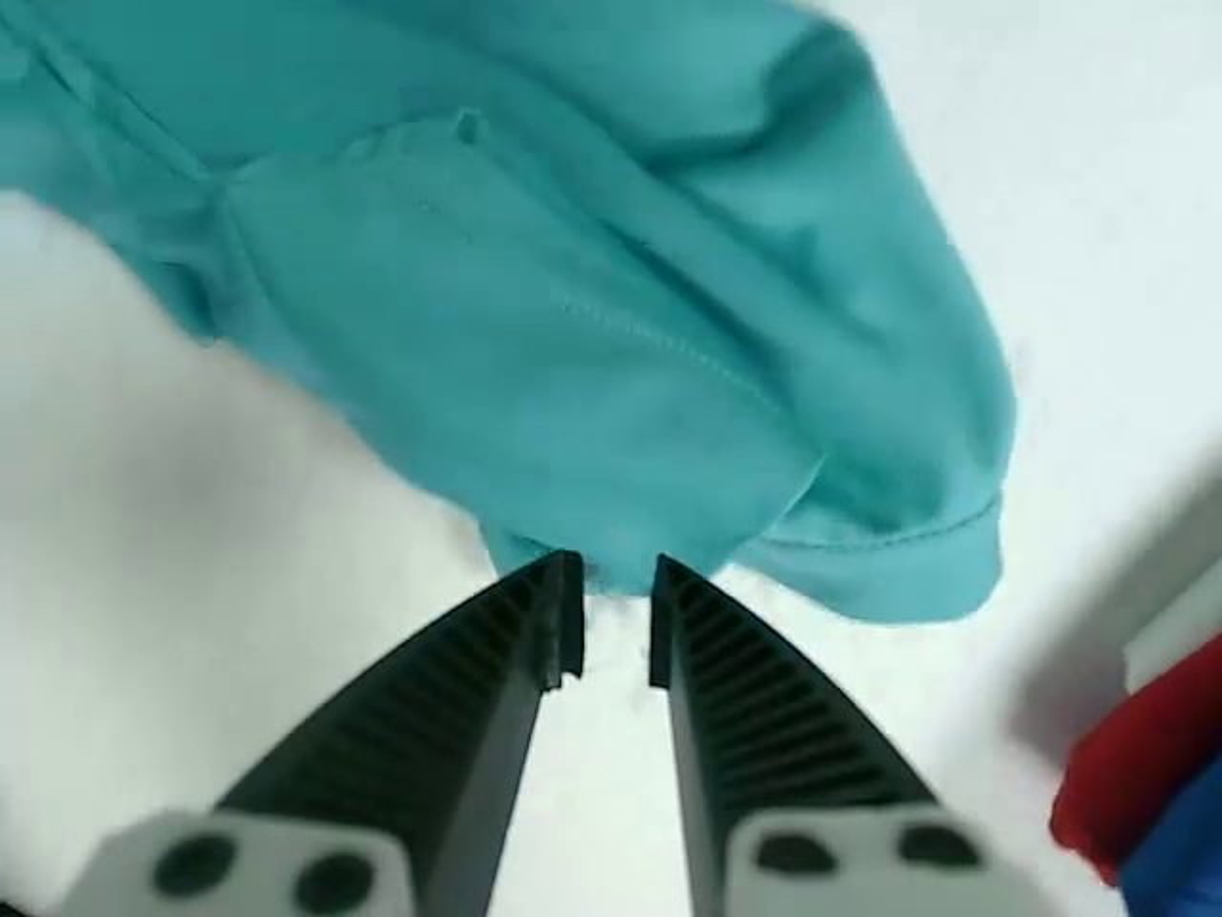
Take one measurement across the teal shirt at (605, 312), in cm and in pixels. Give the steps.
Real size ≈ 20.3 cm
Opposite edges: (170, 312), (984, 312)
Size in pixels = 984 - 170 = 814 px
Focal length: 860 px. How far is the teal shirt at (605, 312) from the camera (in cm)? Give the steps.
Distance = focal length × real size / size in pixels = 860 × 20.3 / 814 = 21.4 cm
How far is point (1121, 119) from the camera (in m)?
0.207
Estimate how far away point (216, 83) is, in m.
0.201
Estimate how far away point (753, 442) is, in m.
0.214
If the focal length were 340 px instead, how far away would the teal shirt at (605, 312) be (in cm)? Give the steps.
Distance = focal length × real size / size in pixels = 340 × 20.3 / 814 = 8.5 cm
